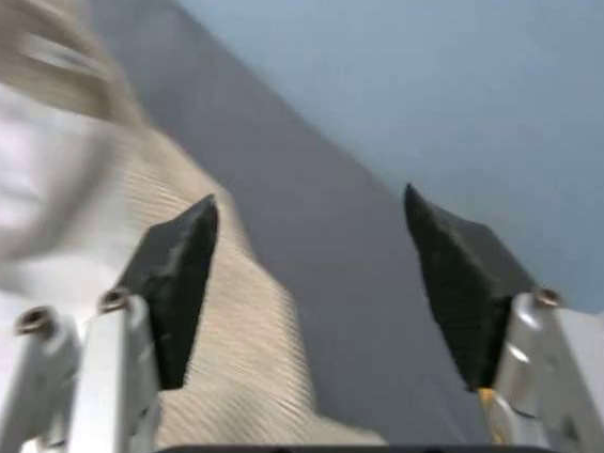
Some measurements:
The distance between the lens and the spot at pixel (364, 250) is 461 mm.
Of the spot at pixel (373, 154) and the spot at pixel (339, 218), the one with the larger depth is the spot at pixel (373, 154).
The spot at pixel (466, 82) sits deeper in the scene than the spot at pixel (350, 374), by 100 mm.
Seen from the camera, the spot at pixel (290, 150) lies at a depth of 517 mm.
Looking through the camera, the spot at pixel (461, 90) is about 469 mm away.
